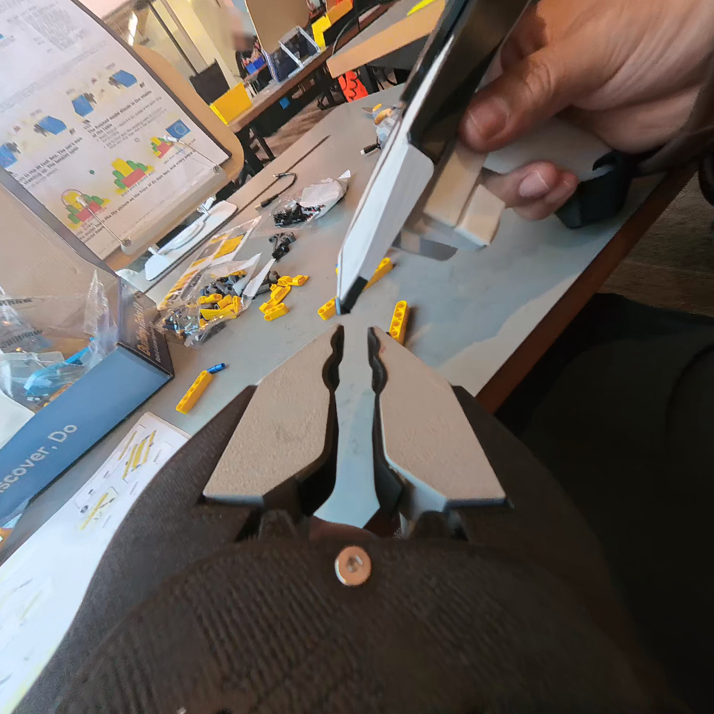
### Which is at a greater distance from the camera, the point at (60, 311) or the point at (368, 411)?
the point at (60, 311)

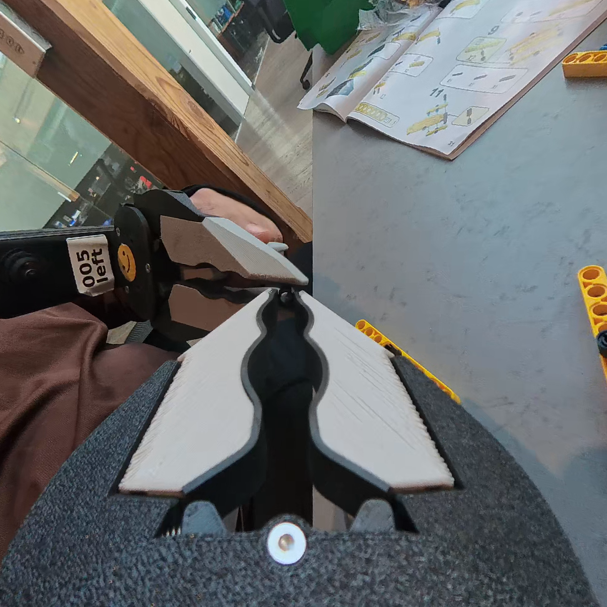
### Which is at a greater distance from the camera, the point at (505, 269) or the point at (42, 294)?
the point at (42, 294)

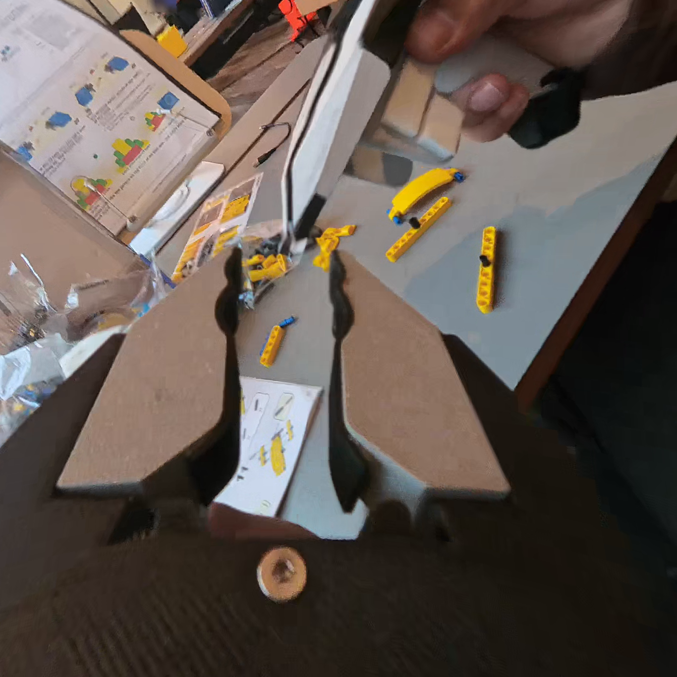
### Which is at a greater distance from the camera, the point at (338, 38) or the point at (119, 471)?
the point at (338, 38)

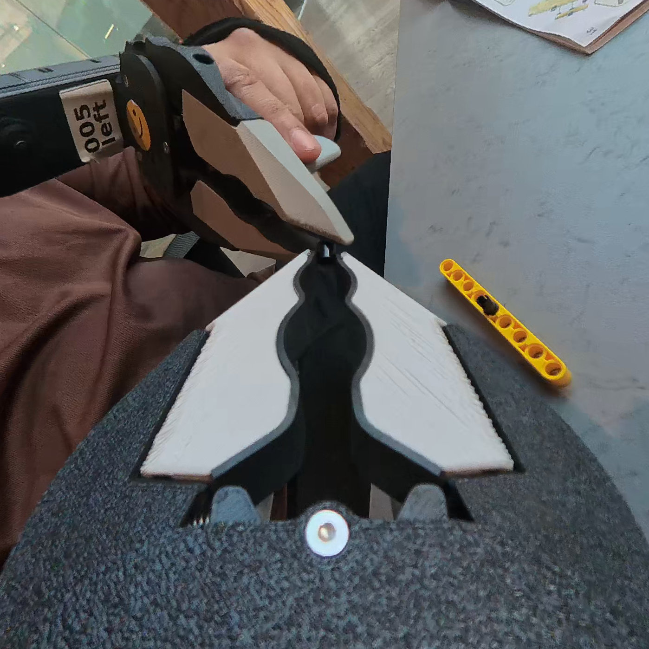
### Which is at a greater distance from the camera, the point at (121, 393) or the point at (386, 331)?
the point at (121, 393)

